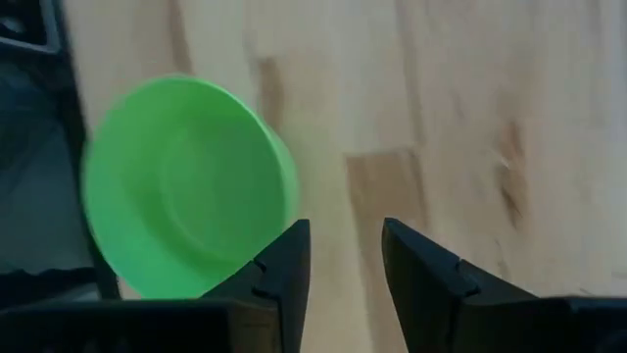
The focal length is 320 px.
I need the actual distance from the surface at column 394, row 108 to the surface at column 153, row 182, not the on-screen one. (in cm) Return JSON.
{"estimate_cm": 14.9}
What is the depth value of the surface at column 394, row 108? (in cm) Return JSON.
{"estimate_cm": 16.4}
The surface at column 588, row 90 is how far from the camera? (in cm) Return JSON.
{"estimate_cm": 14.0}
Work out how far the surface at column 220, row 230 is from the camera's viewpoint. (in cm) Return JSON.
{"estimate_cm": 19.6}
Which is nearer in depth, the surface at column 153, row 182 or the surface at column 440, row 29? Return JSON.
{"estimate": "surface at column 440, row 29"}
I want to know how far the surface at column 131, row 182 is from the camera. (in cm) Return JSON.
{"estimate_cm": 18.4}
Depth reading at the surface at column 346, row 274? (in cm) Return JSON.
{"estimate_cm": 18.1}
